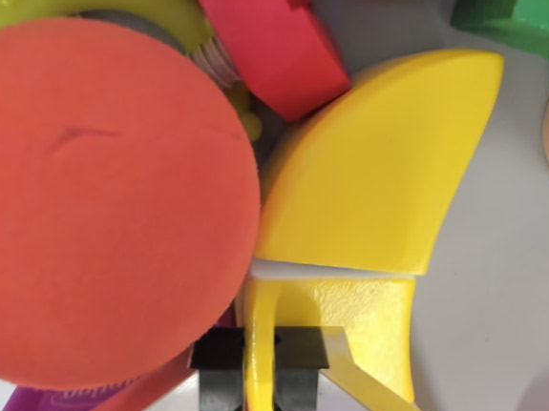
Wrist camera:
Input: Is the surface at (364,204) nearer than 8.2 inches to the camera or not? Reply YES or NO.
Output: YES
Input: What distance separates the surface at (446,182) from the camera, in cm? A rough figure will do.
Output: approximately 10 centimeters
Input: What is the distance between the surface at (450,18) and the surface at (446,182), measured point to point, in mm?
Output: approximately 40 millimeters
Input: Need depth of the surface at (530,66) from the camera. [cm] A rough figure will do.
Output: approximately 12 centimeters
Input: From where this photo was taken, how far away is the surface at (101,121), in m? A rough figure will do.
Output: approximately 0.07 meters
